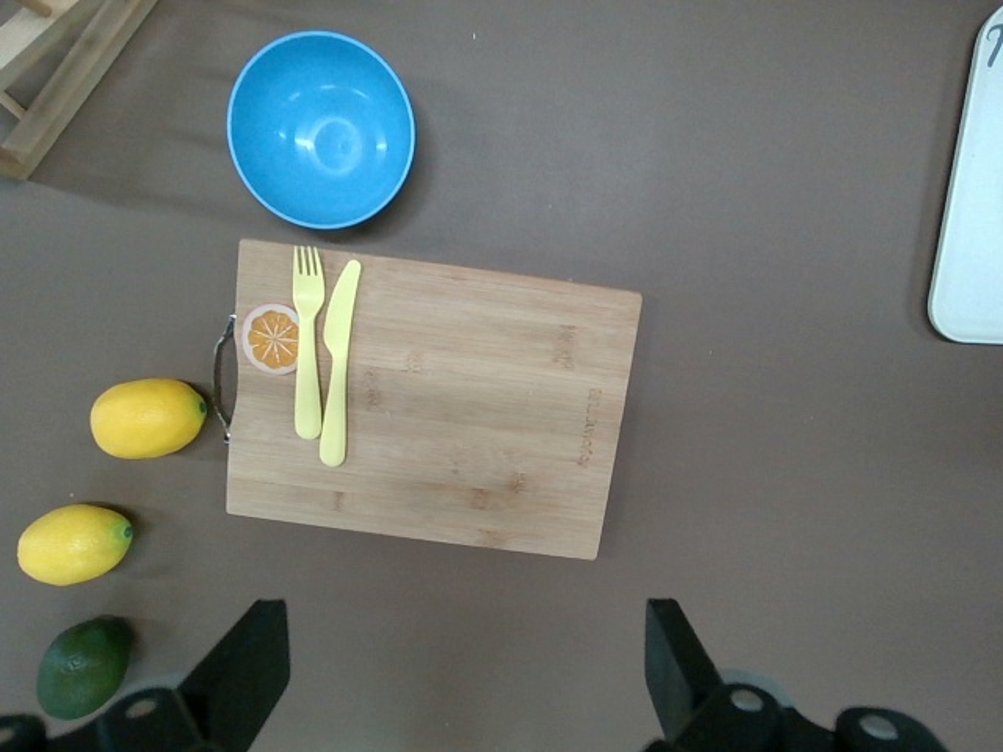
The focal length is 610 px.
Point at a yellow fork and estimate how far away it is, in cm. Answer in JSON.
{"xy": [309, 343], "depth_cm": 49.5}
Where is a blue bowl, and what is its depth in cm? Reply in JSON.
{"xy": [322, 124], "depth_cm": 47.2}
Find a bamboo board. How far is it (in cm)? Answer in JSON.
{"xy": [470, 408], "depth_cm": 51.1}
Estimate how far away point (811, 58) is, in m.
0.477
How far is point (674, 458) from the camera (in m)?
0.535
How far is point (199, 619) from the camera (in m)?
0.561
